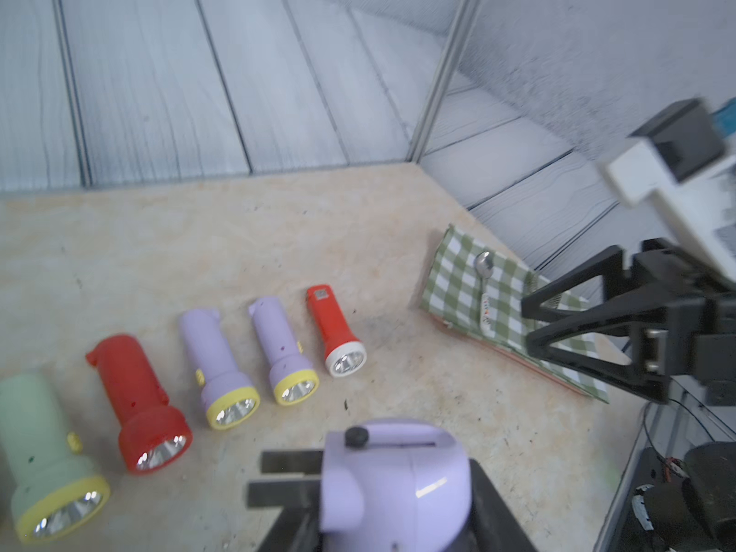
the small black knob at <357, 435> distance from viewpoint: 7.9 centimetres.
the spot at <100, 524> distance from viewpoint: 23.0 centimetres.
the spot at <308, 481> distance from viewpoint: 7.4 centimetres.
the spot at <490, 258> distance from viewpoint: 55.8 centimetres.
the spot at <466, 381> distance from viewpoint: 40.6 centimetres.
